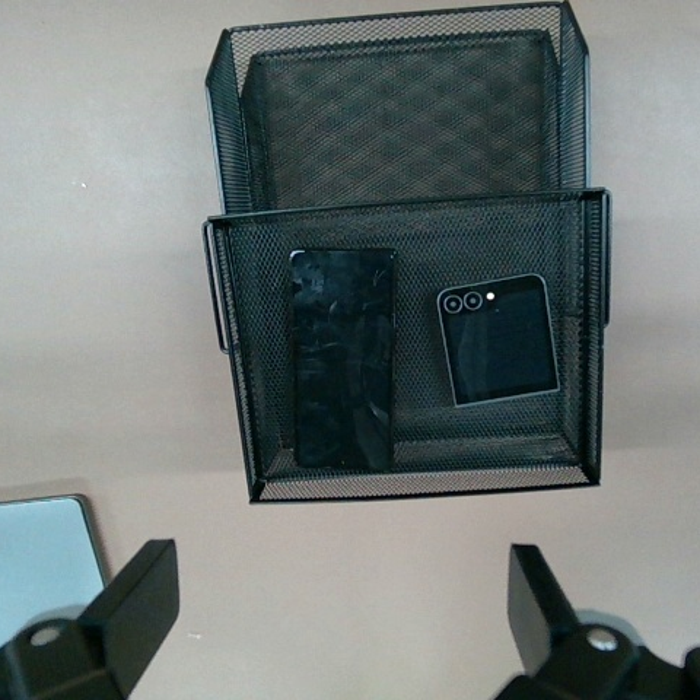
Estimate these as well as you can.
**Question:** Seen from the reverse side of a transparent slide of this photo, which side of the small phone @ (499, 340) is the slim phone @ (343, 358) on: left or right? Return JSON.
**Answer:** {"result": "right"}

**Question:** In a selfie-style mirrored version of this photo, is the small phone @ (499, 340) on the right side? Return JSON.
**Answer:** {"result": "no"}

